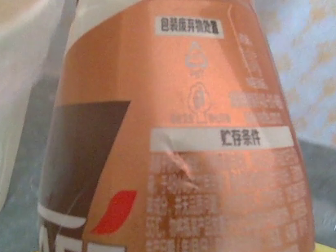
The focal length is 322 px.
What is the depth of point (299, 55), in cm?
58.9
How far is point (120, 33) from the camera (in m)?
0.06
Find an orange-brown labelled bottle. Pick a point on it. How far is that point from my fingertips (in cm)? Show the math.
Where the fingertips would meet: at (178, 249), depth ~ 9.4 cm
Orange-brown labelled bottle: at (179, 179), depth ~ 5.5 cm
Ahead = object depth - fingertip depth = 5.5 - 9.4 = -3.9 cm
Right of the fingertips ~ 0.0 cm
Down from the fingertips ~ -2.6 cm
Straight-line distance = sqrt(ahead**2 + right**2 + down**2) = sqrt((-3.9)**2 + 0.0**2 + (-2.6)**2) = 4.7 cm
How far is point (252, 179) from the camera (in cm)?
5.8
